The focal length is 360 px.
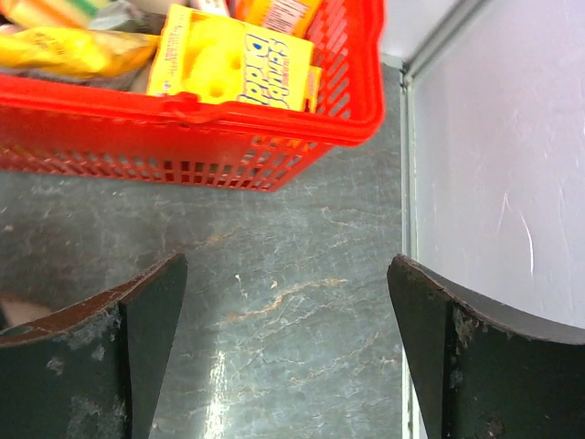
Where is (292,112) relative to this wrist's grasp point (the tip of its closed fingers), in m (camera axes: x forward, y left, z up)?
(0.101, -0.004, 0.093)

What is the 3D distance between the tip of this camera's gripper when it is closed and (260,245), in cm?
32.5

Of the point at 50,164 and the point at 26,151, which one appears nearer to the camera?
the point at 26,151

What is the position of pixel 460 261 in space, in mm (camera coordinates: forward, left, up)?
(474, -225, -54)

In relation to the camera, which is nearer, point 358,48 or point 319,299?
point 358,48

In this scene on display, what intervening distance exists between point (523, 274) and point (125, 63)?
1.430 feet

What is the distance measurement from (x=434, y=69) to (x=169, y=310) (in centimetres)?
61.2

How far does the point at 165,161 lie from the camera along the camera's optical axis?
38.1cm

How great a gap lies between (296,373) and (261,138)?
293 mm

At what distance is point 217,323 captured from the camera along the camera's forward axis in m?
0.435

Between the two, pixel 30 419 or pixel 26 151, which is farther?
pixel 26 151

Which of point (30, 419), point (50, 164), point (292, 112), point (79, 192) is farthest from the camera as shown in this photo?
point (79, 192)

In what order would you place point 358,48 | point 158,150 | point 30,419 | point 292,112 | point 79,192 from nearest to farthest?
point 30,419 < point 292,112 < point 358,48 < point 158,150 < point 79,192

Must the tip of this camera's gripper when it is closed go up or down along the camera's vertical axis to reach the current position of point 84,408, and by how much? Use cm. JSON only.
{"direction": "down", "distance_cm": 2.3}

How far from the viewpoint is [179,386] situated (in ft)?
1.339

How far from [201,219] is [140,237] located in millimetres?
77

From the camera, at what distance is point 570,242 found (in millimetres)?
332

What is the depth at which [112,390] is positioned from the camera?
0.089 meters

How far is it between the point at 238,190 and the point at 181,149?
0.523 ft

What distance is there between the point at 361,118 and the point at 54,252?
0.374 metres

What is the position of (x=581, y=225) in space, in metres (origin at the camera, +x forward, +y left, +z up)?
(0.324, -0.266, -0.004)

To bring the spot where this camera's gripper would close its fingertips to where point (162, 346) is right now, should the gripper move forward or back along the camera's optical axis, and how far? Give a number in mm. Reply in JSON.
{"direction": "back", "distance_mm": 27}

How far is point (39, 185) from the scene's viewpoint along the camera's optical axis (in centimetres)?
42.4

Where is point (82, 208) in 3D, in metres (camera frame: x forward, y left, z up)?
(0.430, 0.252, 0.015)

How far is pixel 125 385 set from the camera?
0.313 ft

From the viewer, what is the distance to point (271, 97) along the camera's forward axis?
322 mm

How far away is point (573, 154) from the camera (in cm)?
34.1
